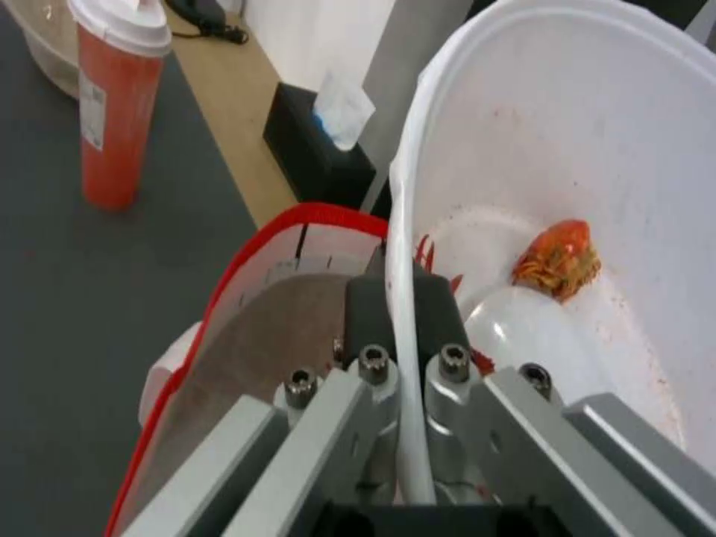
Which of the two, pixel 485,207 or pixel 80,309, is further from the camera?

pixel 80,309

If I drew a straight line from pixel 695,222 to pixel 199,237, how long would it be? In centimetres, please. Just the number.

51.3

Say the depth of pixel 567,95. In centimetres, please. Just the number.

18.4

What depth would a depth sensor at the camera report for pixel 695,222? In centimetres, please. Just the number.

18.3

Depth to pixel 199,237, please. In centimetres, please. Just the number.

50.8

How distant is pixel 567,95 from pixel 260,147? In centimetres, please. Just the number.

61.7

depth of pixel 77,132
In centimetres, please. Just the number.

49.3

